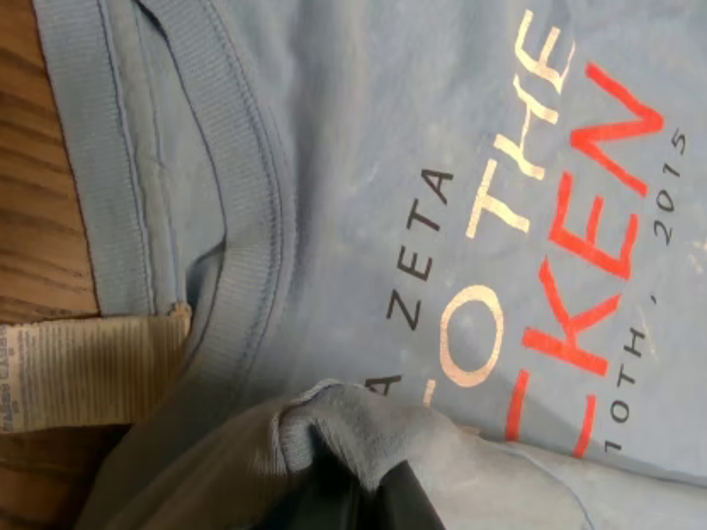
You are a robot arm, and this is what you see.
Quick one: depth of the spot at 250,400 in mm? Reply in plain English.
The camera is 165 millimetres from the spot at 250,400.
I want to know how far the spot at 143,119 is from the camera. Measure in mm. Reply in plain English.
It's about 153 millimetres away.
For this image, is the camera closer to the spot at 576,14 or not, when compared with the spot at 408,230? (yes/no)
no
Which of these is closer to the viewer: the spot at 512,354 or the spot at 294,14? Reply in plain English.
The spot at 294,14, by the look of it.
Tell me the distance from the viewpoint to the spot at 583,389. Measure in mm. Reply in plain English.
The depth is 243 millimetres.
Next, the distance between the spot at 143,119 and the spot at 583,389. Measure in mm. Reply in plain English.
My estimate is 207 millimetres.
